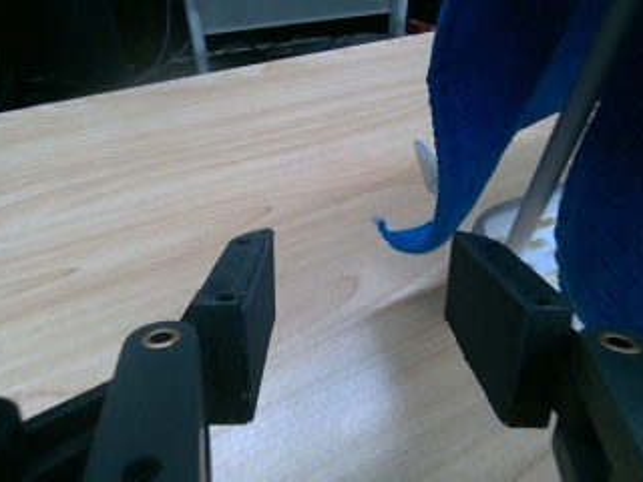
Q: Which is closest to the camera between the thin metal rod at x=555, y=151 and the surface at x=497, y=201?
A: thin metal rod at x=555, y=151
Q: Depth to the surface at x=272, y=456, please. (Unit: cm)
A: 14.7
Q: Which of the surface at x=422, y=37 and the surface at x=199, y=165 is at the greater distance from the camera?
A: surface at x=422, y=37
Q: Give the depth of the surface at x=266, y=163 relative to the camera. (Unit: cm)
A: 26.4
Q: Give the depth of the surface at x=372, y=340 relative to the camera. (Unit: cm)
A: 17.9
